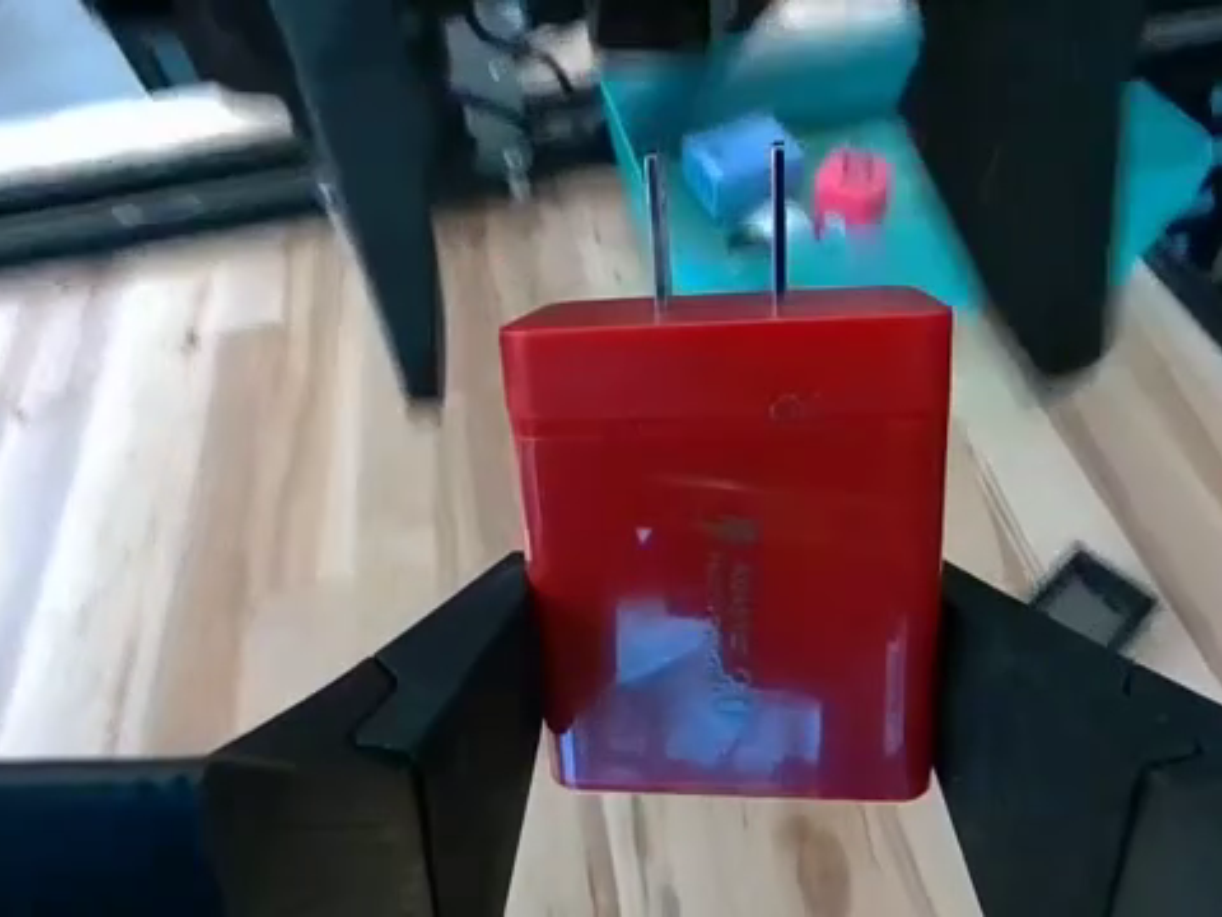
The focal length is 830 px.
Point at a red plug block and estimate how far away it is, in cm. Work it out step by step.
Pixel: (734, 541)
Edge pixels: (525, 545), (940, 545)
Size in the image = 940 − 525 = 415 px
True size ≈ 4.3 cm
Distance = focal length × true size / size in the image = 830 × 4.3 / 415 = 8.6 cm
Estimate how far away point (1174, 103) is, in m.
0.530
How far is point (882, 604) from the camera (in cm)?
8.5
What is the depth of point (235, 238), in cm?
49.0
